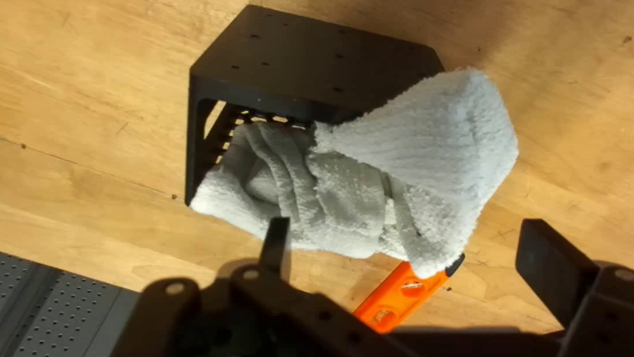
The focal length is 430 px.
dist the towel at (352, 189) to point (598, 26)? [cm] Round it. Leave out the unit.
22

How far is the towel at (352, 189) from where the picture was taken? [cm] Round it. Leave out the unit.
22

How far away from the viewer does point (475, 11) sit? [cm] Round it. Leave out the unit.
29

